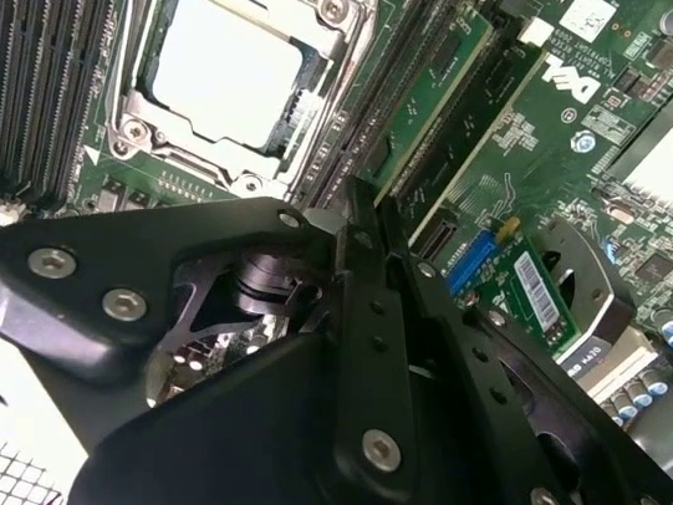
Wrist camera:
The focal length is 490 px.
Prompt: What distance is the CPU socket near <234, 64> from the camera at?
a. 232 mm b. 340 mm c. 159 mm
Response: c. 159 mm

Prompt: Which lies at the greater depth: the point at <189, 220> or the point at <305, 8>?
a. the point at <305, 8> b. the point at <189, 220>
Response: a. the point at <305, 8>

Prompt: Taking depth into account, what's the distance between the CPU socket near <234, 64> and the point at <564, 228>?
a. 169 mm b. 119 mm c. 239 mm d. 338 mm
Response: b. 119 mm

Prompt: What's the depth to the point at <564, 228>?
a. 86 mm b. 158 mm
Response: b. 158 mm

